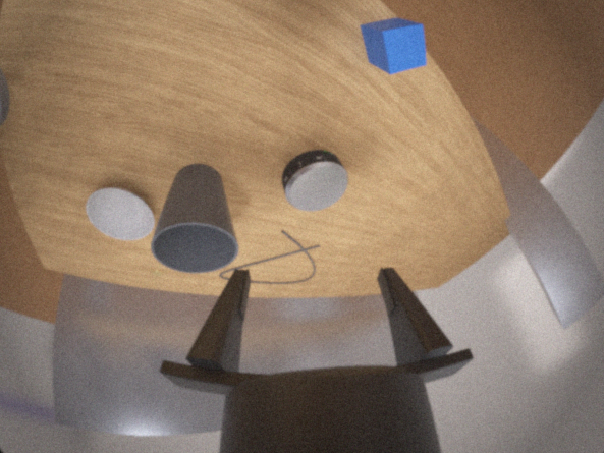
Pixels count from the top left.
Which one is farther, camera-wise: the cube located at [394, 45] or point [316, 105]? point [316, 105]
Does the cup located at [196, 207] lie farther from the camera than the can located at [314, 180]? no
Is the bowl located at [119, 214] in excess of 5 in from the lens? yes
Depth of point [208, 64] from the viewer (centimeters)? roughly 17.0 cm
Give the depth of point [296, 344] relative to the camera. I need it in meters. roughly 0.767 m
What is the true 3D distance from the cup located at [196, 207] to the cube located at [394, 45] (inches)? roughly 9.1 in
